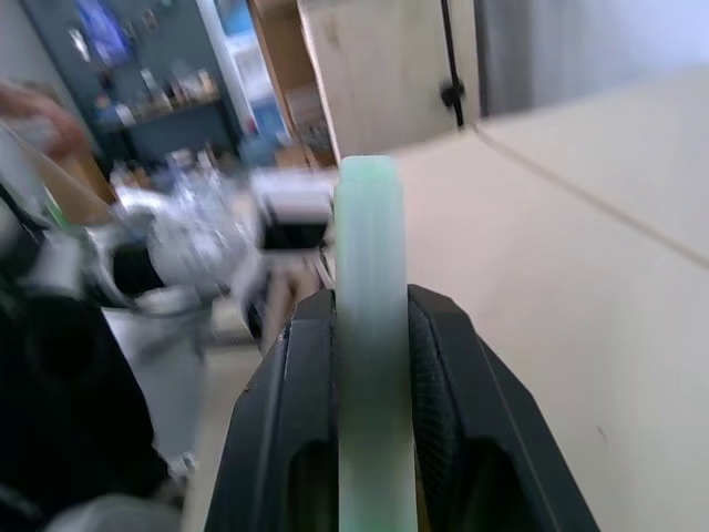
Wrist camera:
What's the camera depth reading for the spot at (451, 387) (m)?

0.063

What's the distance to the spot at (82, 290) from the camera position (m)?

0.340

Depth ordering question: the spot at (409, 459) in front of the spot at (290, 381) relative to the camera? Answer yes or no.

no

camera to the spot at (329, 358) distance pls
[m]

0.069

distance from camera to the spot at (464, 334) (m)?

0.074

